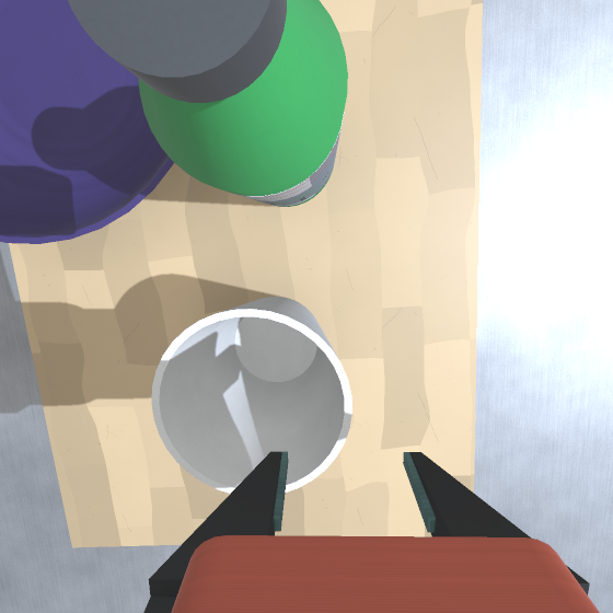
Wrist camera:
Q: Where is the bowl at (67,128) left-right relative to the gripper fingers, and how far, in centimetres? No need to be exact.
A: 14 to the left
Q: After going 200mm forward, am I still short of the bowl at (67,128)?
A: no
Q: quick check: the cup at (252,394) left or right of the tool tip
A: left
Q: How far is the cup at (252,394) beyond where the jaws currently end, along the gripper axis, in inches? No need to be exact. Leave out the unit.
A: 4
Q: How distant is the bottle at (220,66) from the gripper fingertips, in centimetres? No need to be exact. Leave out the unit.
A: 12
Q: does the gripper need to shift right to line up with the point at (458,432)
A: yes
